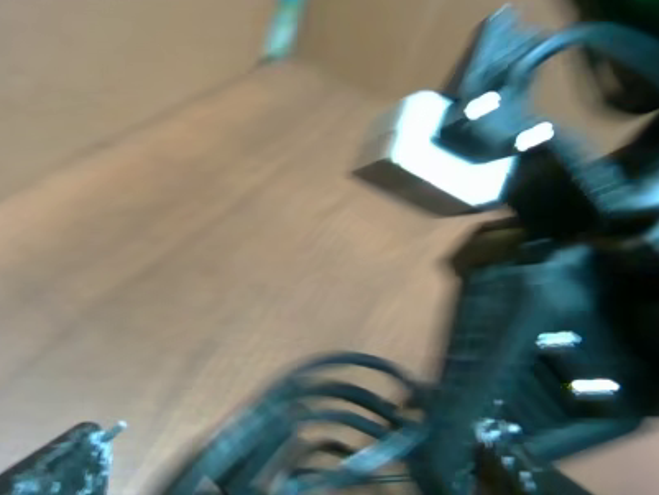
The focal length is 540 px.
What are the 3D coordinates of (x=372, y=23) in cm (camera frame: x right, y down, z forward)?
(6.6, -35.0, 85.3)

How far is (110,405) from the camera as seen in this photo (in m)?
0.387

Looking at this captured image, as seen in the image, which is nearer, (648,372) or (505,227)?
(648,372)

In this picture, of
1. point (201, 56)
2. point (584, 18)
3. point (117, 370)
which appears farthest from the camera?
point (201, 56)

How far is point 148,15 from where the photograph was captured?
22.93 inches

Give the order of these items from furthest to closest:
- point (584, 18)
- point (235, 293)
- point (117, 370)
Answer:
1. point (235, 293)
2. point (117, 370)
3. point (584, 18)

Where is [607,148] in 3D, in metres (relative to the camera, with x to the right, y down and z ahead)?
(0.407, -0.145, 0.811)

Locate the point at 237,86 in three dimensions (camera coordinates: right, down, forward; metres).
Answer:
(-0.140, -0.243, 0.809)

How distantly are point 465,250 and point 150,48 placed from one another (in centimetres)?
52.8

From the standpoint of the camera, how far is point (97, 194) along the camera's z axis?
549 mm

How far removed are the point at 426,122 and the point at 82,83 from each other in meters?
0.492

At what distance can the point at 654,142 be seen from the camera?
0.194 metres

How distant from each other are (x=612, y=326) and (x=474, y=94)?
81mm

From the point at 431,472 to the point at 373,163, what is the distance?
98mm

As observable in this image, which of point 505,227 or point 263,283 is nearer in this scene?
point 505,227

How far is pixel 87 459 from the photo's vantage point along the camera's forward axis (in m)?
0.084

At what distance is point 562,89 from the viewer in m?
0.790

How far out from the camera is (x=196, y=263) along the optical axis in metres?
0.518

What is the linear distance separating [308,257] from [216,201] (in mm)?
124

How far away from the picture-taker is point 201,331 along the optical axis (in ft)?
1.512

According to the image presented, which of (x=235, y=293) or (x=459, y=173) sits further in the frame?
(x=235, y=293)

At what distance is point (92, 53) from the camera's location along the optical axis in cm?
53.4

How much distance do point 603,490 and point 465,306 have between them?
38.4cm
